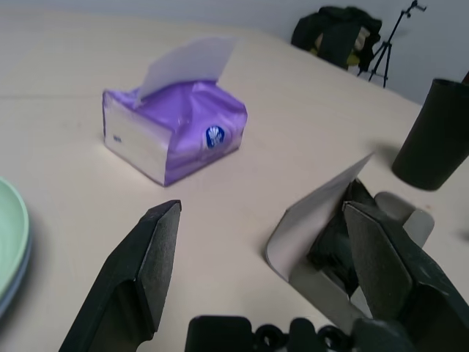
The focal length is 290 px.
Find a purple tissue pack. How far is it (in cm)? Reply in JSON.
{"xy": [176, 124], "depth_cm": 23.9}
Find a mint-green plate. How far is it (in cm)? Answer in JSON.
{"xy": [13, 213], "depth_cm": 16.9}
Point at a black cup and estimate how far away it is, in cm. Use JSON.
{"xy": [435, 148], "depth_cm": 31.5}
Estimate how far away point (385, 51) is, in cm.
195.8
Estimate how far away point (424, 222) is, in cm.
24.4
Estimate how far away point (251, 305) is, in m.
0.180
